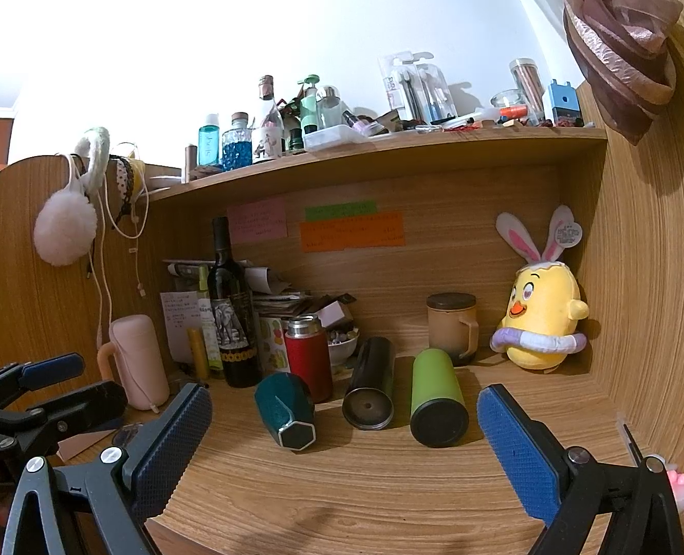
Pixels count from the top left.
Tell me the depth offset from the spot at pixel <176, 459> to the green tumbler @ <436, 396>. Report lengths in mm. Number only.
234
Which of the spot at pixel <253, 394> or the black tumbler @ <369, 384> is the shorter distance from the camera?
black tumbler @ <369, 384>
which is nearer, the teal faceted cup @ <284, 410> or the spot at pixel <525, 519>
spot at pixel <525, 519>
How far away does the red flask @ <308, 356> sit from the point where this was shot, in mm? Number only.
436
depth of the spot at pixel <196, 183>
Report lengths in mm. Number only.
452
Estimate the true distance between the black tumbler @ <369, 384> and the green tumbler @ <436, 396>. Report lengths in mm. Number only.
91
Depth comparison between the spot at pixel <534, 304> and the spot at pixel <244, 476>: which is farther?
spot at pixel <534, 304>
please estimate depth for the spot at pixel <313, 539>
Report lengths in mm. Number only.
197
